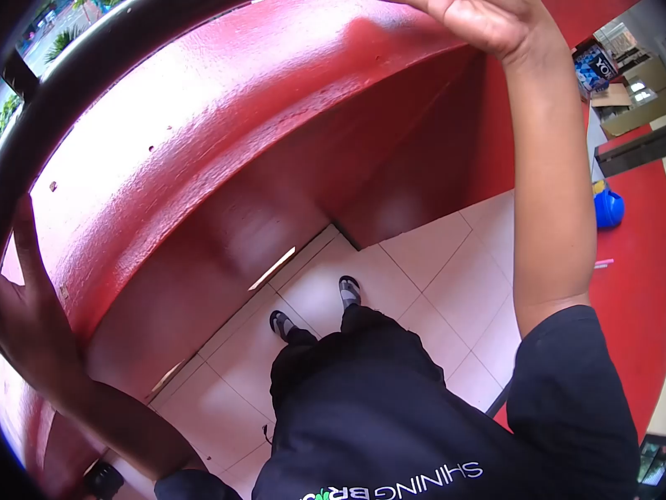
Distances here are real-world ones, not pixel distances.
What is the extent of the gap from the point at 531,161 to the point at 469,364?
1.668 m

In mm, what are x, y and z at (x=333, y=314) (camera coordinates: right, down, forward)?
(0, 339, 1318)

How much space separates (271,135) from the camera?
0.149 m

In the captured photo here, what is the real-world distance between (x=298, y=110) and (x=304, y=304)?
1224mm

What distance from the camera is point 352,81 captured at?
16.5 cm

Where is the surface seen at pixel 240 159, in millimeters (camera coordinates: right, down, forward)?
(-57, -54, 142)

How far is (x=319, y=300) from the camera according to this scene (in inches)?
52.41

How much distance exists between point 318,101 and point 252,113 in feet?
0.151

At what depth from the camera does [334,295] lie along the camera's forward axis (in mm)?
1349

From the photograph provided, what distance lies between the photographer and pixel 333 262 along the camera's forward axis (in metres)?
1.388

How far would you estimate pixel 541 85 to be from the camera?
10.0 cm

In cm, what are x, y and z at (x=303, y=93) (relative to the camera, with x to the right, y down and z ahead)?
(-2.2, -11.1, 15.7)

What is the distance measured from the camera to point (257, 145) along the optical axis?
14.5 cm

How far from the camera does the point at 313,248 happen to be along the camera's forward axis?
1365mm

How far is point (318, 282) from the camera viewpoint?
1363mm
